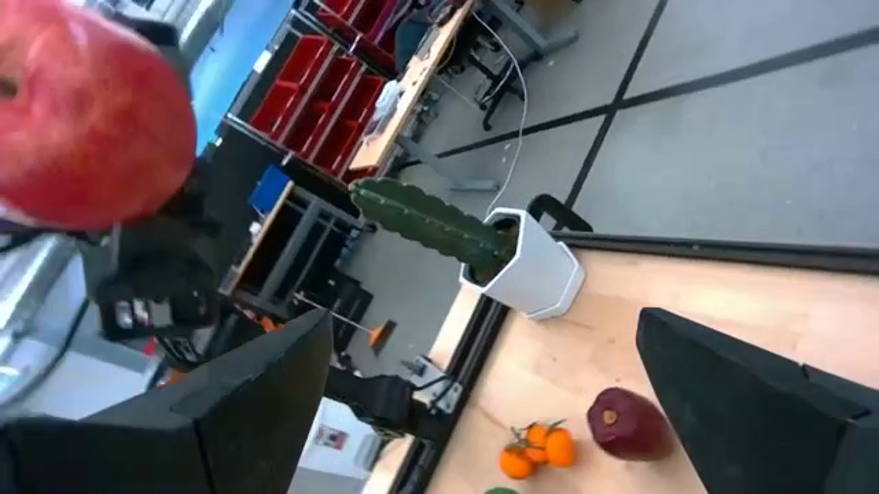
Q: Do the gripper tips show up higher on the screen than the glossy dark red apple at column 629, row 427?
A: yes
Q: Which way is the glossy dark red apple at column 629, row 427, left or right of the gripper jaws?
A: right
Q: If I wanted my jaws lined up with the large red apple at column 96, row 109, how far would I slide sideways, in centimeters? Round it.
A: left: 12cm
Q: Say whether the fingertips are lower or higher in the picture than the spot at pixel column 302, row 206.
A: lower
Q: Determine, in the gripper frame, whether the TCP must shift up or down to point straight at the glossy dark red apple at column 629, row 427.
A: down
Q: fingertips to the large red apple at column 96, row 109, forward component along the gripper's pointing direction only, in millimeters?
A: 50mm
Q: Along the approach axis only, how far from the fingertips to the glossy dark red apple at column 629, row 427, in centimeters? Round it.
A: 24cm
